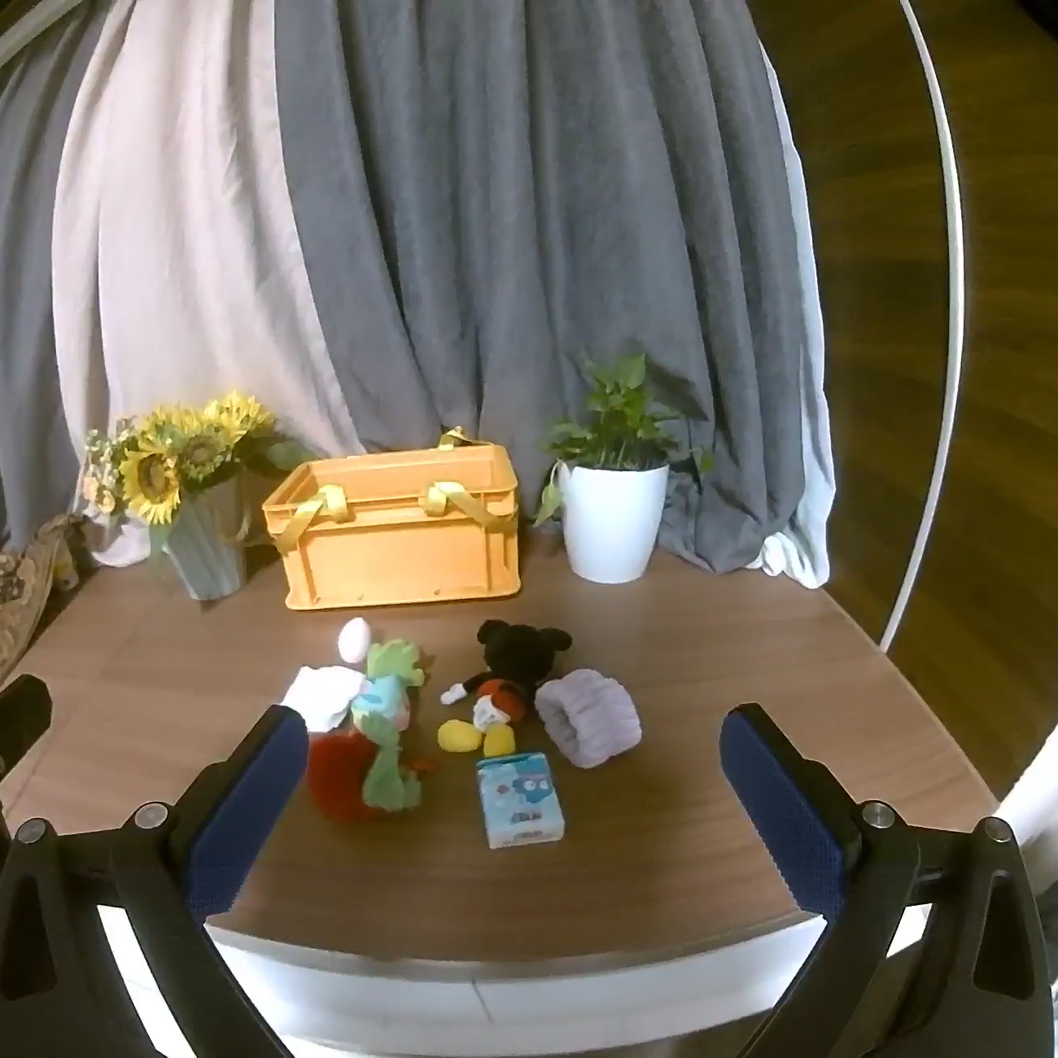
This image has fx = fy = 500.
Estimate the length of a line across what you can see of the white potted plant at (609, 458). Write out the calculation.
Actual span ≈ 29.1 cm
Edges: (582, 577), (634, 354)
Span in the image = √((634 − 582)² + (577 − 354)²) = 229 px
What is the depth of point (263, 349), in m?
0.59
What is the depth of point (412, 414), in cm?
67.1
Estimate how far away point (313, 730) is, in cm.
40.3
